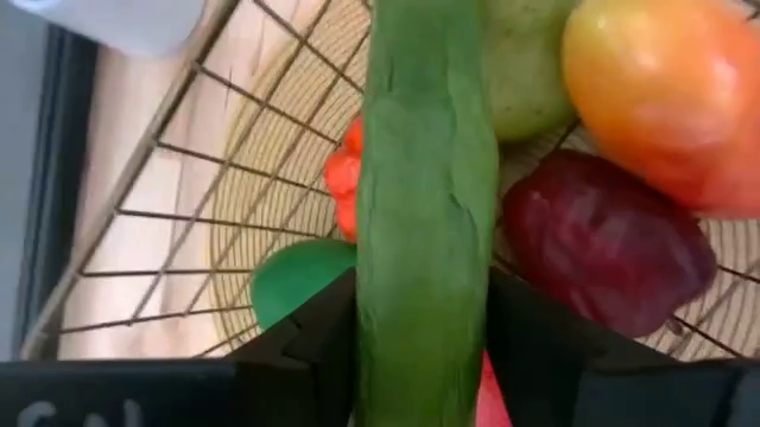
Moving rightward in the image from the dark red fruit seen at column 606, row 239, is the gripper heading away from or toward the green cucumber?

away from

With equal real widths, which would appear wider in the image: the green cucumber or the dark red fruit seen at column 606, row 239?

the green cucumber

Fill the blank with left or right so the sentence is correct for the camera view: 'The gripper is not to the ___ of the dark red fruit seen at column 606, row 239.'

right

Suppose a sound pulse were emitted from the camera. Which would it hit later, the dark red fruit seen at column 606, row 239 or the green cucumber?

the dark red fruit

